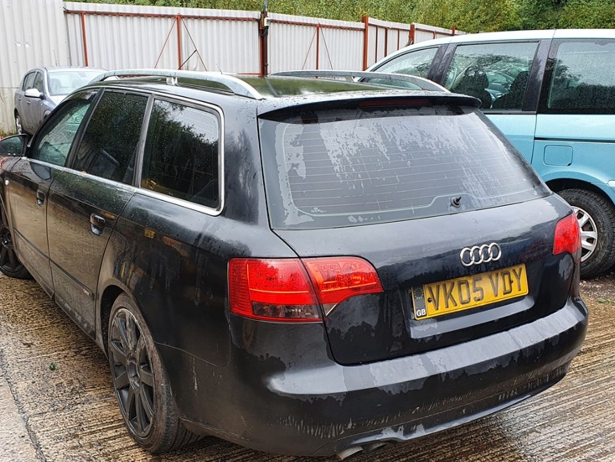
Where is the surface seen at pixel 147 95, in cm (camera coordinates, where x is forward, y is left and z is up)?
(315, 78, 66)

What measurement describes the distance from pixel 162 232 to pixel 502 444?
1.84 m

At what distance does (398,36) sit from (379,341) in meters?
19.8

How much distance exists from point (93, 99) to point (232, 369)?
2104 mm

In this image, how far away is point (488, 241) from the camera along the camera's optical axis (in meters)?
2.46

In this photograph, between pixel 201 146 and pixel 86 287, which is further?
pixel 86 287

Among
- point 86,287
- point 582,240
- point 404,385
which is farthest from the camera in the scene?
point 582,240

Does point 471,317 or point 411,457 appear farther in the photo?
point 411,457

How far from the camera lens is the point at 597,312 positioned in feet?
15.2

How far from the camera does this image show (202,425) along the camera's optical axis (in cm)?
243

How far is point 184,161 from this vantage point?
2707mm

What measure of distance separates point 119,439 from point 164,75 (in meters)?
1.87

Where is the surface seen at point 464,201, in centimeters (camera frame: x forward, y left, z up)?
(258, -62, 12)

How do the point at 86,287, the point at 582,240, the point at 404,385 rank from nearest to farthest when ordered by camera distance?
the point at 404,385, the point at 86,287, the point at 582,240

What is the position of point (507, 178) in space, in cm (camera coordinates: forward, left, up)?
(285, -87, 23)

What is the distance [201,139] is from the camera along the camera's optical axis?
8.74 feet

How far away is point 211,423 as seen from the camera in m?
2.39

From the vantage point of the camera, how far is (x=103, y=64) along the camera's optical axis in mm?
14493

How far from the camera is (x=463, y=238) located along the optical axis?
2410 mm

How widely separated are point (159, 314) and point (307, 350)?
2.29 feet

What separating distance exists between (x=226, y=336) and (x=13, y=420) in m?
1.42

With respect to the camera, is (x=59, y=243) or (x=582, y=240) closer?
(x=59, y=243)

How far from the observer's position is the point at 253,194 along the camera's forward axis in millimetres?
2308
